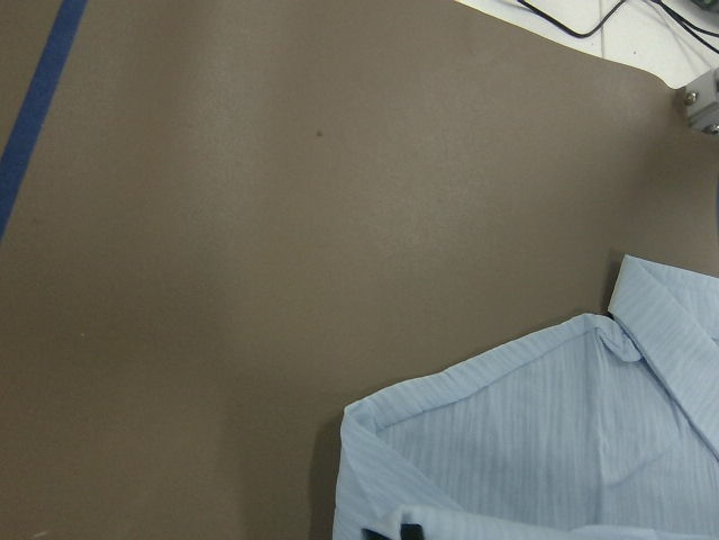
The z-distance from the camera to the point at 331,124 is 26.3 cm.
The direct distance between the point at 331,124 and the point at 242,496 works out to 17.6 cm.
Of the point at 417,483 and the point at 436,250, the more distant from the viewpoint is the point at 436,250.
The real-world distance between the point at 417,483 and the point at 154,304 is approximately 12.9 cm.
Seen from the camera, of the point at 242,496 and the point at 401,62 the further one is the point at 401,62.
The point at 17,163 and the point at 401,62 sit about 19.4 cm from each other.
Seen from the camera, the point at 154,304 lies at a depth of 21.2 cm.
